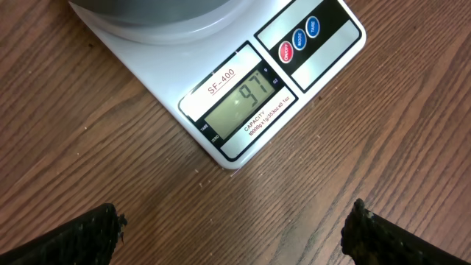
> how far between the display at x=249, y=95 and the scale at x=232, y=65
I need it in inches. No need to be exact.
1 inch
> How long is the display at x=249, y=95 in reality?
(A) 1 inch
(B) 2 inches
B
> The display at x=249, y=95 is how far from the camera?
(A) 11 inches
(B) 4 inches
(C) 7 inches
C
